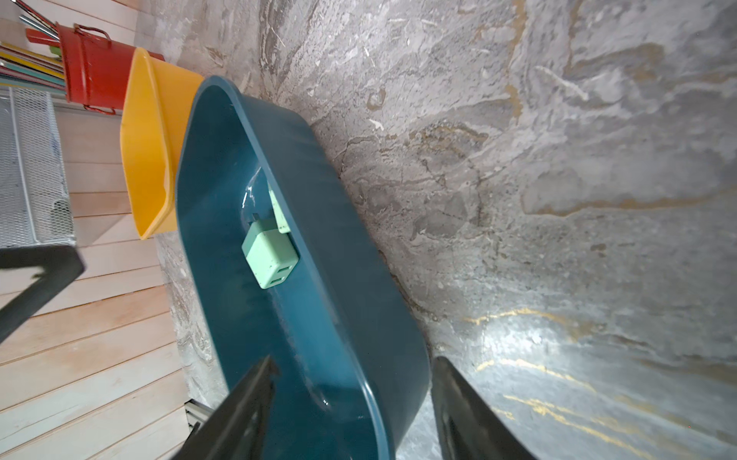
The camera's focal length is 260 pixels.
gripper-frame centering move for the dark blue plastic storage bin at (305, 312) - 47 mm to the left / 82 mm down.
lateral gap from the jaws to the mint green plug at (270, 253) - 74 mm to the left.
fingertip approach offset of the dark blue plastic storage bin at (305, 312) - 116 mm.
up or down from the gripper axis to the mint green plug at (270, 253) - Down.
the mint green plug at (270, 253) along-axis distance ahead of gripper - 124 mm.
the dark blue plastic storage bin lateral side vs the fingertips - Left.
